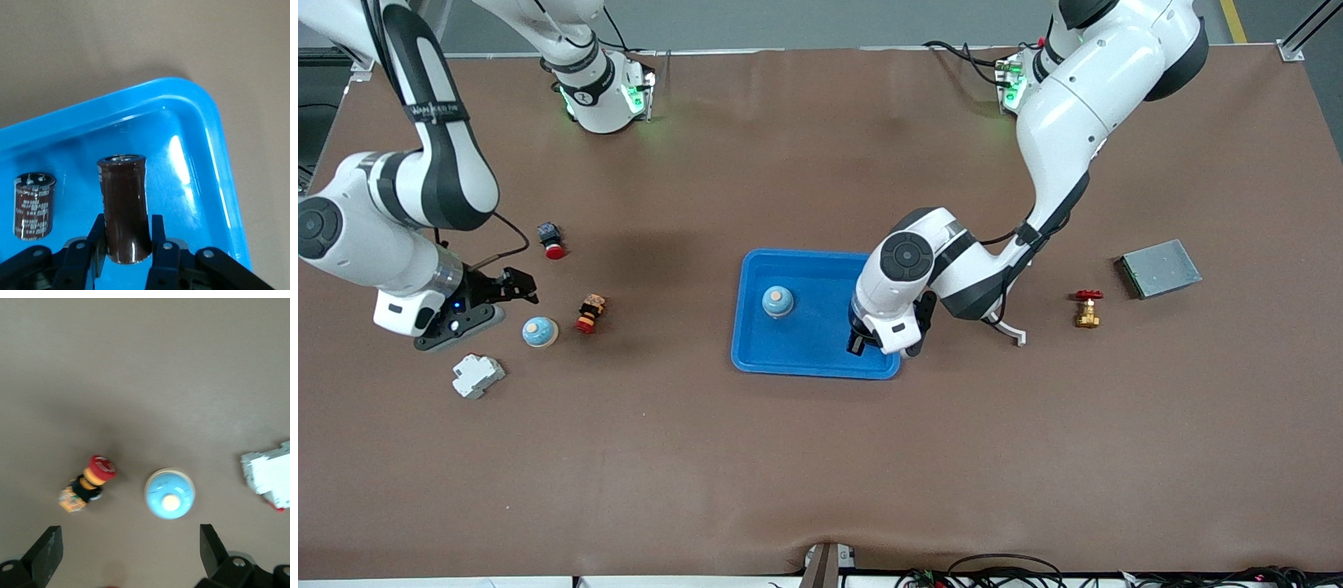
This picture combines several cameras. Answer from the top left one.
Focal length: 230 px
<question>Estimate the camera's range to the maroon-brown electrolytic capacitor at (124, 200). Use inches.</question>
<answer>5.1</answer>
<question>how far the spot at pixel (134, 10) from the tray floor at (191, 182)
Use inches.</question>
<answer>5.6</answer>
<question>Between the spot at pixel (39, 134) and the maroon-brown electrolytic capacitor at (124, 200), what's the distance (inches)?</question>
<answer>3.0</answer>
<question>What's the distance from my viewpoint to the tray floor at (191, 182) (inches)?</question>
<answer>8.0</answer>
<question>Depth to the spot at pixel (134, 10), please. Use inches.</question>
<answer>6.6</answer>
